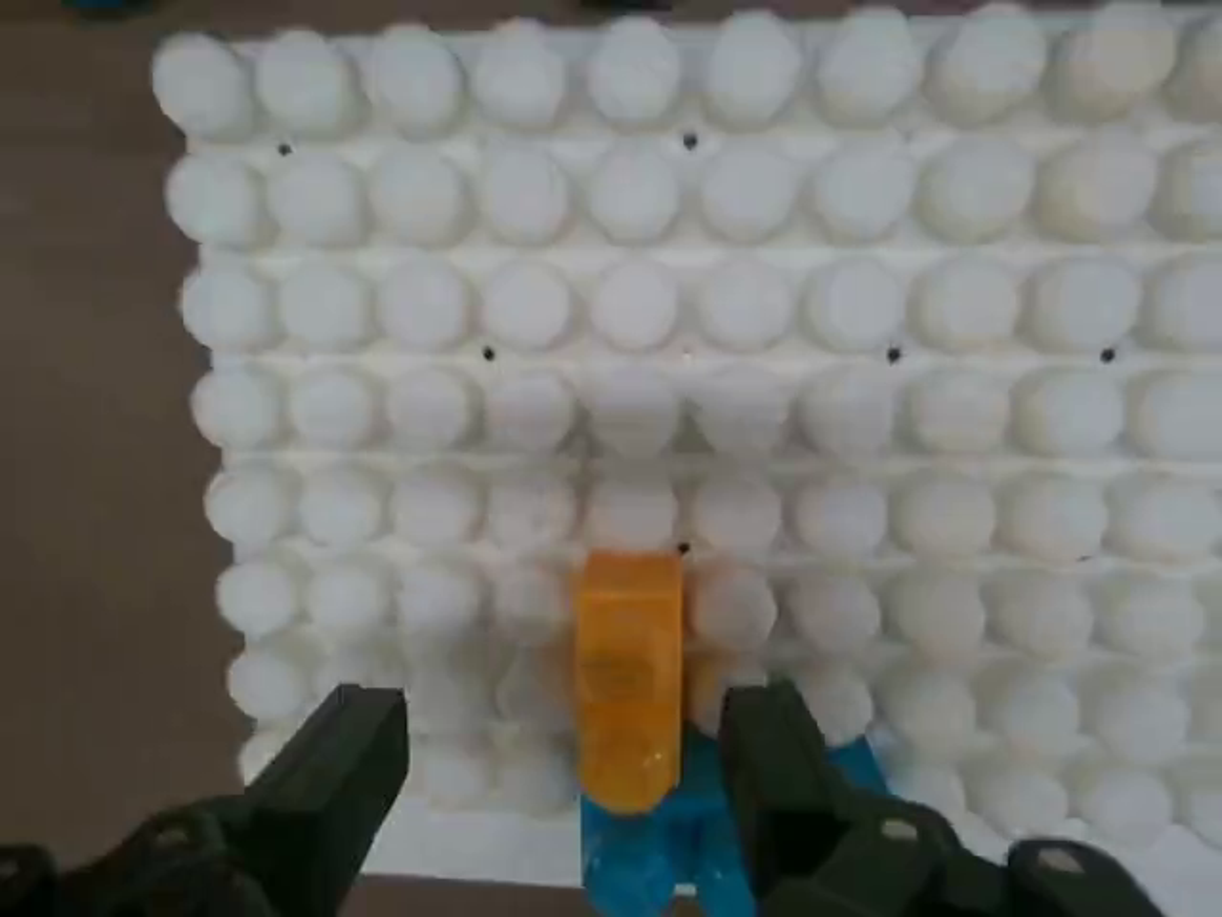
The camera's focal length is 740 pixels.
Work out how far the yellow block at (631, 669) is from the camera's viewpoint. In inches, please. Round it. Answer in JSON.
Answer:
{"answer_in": 8}
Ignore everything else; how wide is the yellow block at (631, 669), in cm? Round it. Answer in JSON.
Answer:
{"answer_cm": 3}
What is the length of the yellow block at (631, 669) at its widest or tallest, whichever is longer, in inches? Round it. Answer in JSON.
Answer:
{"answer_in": 3}
